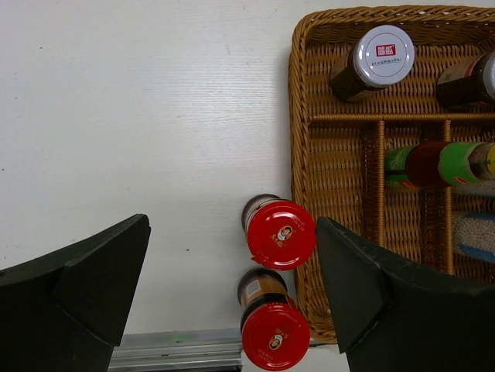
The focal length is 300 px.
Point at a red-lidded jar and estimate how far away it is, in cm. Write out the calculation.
Location: (275, 332)
Endpoints: (241, 322), (302, 315)
Span in the image = sqrt((302 - 241)^2 + (322 - 315)^2) = 61 px
Actual span ≈ 5.9 cm
Distance = focal length * actual span / span in the image = 300 * 5.9 / 61 = 29.0 cm
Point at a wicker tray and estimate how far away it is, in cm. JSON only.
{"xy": [341, 139], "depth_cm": 41.4}
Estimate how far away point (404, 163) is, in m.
0.337
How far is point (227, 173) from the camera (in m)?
0.413
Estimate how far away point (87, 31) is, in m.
0.396
